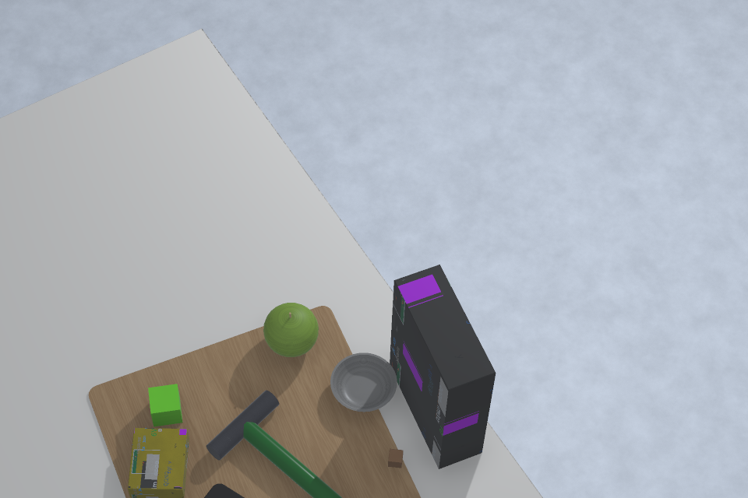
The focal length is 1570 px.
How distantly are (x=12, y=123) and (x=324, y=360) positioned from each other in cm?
62.3

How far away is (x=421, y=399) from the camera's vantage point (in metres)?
2.02

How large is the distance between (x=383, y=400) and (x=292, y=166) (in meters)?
0.41

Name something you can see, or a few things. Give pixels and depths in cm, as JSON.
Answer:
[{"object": "box", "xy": [440, 366], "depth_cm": 189.2}]

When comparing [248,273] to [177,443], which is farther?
[248,273]

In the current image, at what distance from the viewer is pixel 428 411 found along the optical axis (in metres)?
2.01

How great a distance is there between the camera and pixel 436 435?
2011mm

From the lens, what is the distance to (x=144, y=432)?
2051 mm

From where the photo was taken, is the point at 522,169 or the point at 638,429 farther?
the point at 522,169

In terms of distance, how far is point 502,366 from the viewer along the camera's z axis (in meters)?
3.16

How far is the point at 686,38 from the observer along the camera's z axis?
3.63 meters

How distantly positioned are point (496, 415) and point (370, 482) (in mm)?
1075

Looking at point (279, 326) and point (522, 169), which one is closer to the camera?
point (279, 326)

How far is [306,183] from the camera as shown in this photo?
2.31 meters

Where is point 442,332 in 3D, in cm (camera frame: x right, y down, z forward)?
(8.3, 10.2, 191.7)

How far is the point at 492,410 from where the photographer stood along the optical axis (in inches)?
122.14

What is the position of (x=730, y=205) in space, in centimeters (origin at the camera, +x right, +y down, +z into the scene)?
(76.6, -9.3, 337.8)

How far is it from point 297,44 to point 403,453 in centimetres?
170.8
